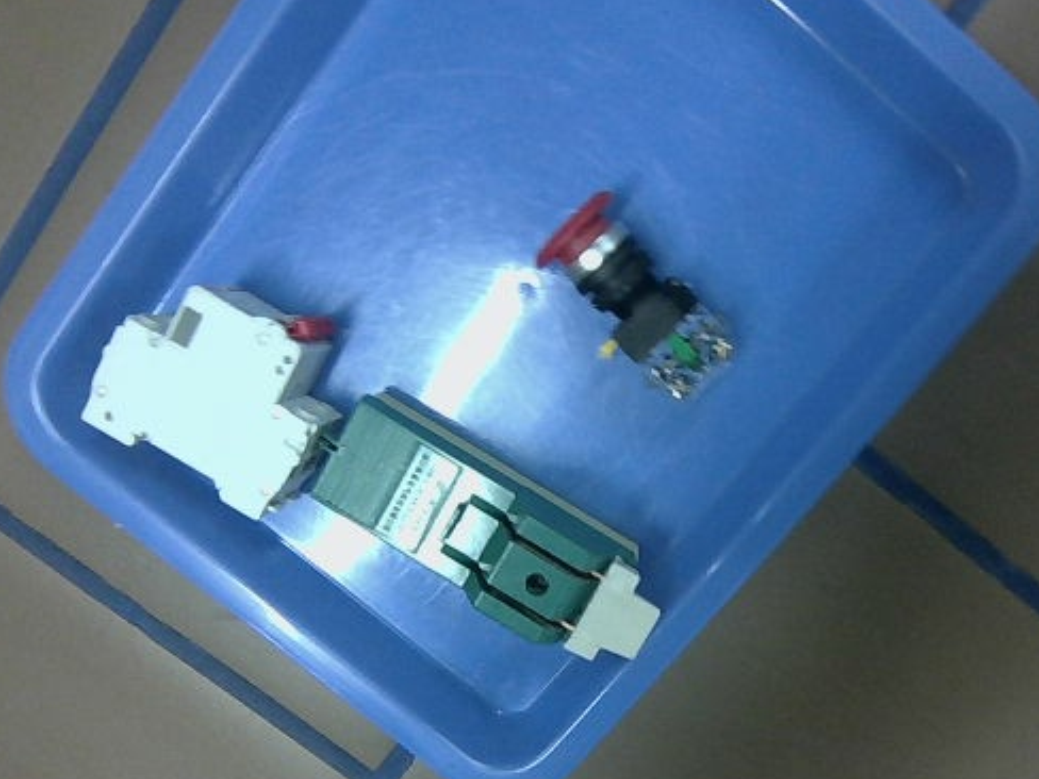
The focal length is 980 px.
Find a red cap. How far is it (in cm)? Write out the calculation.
Position in the image: (586, 226)
Opposite edges: (543, 267), (612, 198)
Span in pixels = √((612 − 543)² + (267 − 198)²) = 98 px
Actual span ≈ 3.4 cm
Depth = focal length × actual span / span in pixels = 980 × 3.4 / 98 = 34.0 cm
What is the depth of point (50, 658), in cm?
38.6
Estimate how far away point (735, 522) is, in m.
0.359
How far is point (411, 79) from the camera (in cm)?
33.9
